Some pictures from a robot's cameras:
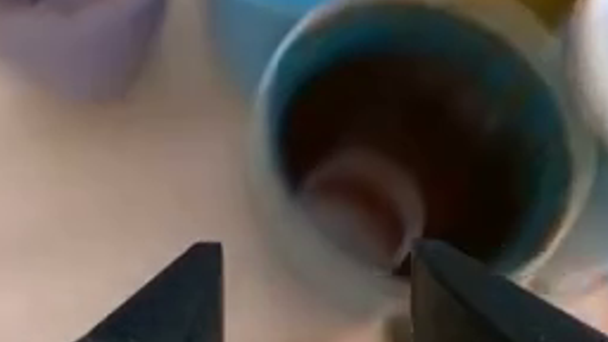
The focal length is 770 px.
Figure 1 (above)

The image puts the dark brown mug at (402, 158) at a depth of 300 mm.
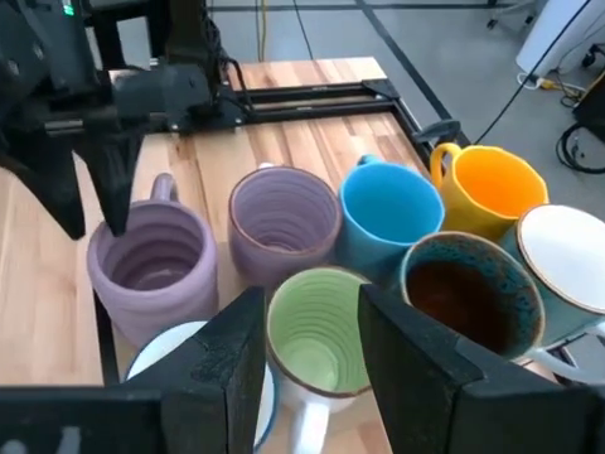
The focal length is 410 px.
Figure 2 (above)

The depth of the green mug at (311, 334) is 310 mm.
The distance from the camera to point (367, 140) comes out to 755 mm.
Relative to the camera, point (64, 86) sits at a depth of 216 mm.
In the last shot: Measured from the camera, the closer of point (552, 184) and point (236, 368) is point (236, 368).
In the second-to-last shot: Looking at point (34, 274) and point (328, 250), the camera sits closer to point (328, 250).
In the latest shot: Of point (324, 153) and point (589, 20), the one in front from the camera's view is point (324, 153).
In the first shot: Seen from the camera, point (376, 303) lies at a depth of 222 mm.
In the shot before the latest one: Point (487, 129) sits 266 mm from the camera.
